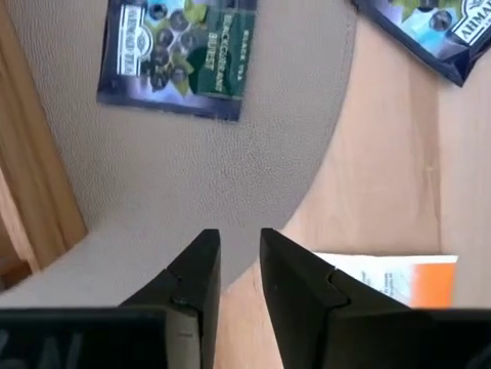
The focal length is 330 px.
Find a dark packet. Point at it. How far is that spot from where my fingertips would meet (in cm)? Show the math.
Where the fingertips would meet: at (241, 245), depth ≈ 11.0 cm
Dark packet: at (177, 41), depth ≈ 16.3 cm
Ahead = object depth - fingertip depth = 16.3 - 11.0 = 5.3 cm
Right of the fingertips ≈ -2.6 cm
Down from the fingertips ≈ -9.1 cm
Total distance = sqrt(ahead^2 + right^2 + down^2) = sqrt(5.3^2 + (-2.6)^2 + (-9.1)^2) = 10.8 cm
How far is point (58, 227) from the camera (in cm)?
16.9
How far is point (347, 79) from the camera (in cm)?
16.5
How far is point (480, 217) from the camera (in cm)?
17.4
